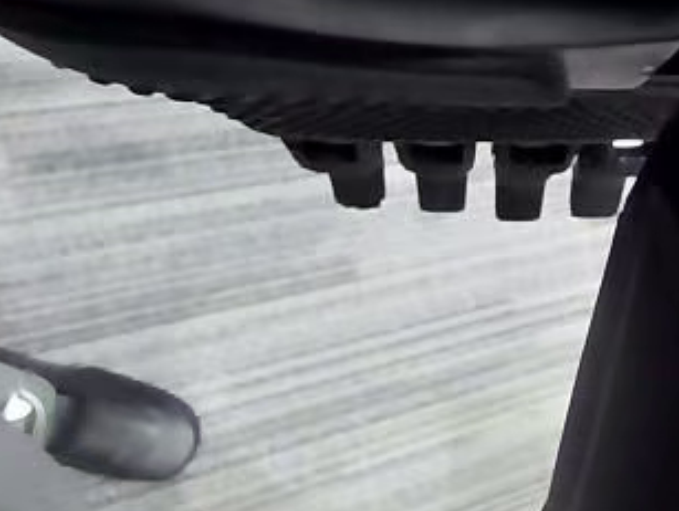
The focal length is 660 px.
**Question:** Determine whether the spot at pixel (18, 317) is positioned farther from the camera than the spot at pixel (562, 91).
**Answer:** Yes

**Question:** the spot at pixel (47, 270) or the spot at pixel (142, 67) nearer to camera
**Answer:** The spot at pixel (142, 67)

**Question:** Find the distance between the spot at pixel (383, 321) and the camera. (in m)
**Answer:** 0.616 m

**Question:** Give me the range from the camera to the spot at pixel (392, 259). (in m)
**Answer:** 0.619 m

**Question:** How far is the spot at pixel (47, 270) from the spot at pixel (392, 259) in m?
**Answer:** 0.276 m

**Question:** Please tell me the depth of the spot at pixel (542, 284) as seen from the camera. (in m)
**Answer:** 0.637 m

